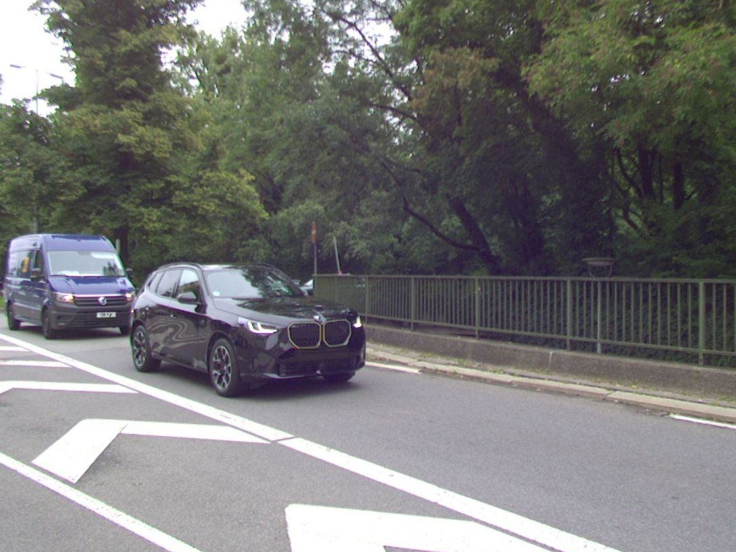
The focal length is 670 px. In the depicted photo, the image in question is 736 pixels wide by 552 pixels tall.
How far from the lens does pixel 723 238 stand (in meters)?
14.0

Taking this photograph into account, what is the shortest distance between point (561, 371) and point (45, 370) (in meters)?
8.07

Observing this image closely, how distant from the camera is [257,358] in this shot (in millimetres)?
8200

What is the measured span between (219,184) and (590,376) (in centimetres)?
2348

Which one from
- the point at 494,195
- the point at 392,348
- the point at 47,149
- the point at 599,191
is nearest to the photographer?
the point at 392,348

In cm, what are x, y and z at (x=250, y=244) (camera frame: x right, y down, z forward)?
(-1086, -281, 6224)

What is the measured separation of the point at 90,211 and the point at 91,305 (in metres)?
14.5

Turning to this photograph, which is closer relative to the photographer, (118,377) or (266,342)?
(266,342)

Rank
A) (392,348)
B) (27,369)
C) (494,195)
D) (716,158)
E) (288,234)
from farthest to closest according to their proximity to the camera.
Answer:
(288,234), (494,195), (716,158), (392,348), (27,369)

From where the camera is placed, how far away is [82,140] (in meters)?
31.3

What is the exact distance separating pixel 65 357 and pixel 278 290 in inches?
208

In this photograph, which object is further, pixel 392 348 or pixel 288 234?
pixel 288 234

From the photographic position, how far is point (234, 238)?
2733 inches

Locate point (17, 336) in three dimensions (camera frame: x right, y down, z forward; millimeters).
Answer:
(-8973, 1502, 17391)

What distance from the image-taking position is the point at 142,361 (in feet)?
35.0

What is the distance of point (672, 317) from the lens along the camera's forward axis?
47.7 ft

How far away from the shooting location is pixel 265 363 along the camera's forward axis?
27.1 ft

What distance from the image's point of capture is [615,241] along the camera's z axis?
1668 centimetres

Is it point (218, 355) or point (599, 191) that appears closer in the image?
point (218, 355)

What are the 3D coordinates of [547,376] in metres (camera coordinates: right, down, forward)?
(2.41, 1.31, 9.01)

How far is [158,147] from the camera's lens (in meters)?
28.4

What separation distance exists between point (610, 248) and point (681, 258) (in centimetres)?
162

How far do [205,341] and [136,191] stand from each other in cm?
2252
